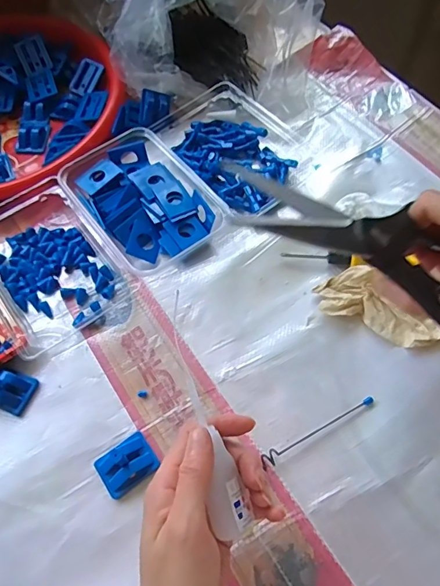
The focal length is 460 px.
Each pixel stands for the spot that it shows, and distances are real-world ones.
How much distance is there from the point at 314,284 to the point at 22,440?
0.960 ft

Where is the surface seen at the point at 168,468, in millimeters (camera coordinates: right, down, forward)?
(-32, 108, 284)

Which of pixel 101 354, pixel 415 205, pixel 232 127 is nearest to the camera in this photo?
pixel 415 205

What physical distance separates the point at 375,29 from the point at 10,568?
155.1cm

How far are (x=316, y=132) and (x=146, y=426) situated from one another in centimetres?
38.0

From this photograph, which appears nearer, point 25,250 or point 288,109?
point 25,250

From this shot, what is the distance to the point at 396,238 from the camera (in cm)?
28.9

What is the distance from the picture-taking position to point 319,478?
1.176 feet

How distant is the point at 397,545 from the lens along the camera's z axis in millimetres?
339

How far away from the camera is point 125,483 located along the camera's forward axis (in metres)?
0.35

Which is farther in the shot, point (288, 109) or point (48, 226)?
point (288, 109)

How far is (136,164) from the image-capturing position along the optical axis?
0.51 m

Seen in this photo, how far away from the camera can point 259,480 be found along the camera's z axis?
11.18 inches

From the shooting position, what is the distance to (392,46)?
4.531 feet

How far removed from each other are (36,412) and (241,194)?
29.1 centimetres

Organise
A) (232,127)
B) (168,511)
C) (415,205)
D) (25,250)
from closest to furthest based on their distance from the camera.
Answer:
(168,511) < (415,205) < (25,250) < (232,127)

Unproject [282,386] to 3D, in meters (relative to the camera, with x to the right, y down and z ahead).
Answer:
(0.054, 0.081, 0.398)

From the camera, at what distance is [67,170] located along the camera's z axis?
48.2 centimetres

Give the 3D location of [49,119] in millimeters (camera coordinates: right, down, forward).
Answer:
(-210, -213, 563)

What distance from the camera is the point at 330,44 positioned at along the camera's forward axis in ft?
1.92

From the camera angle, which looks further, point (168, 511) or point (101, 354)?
point (101, 354)

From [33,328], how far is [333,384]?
27.9 cm

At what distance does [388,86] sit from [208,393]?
1.434 ft
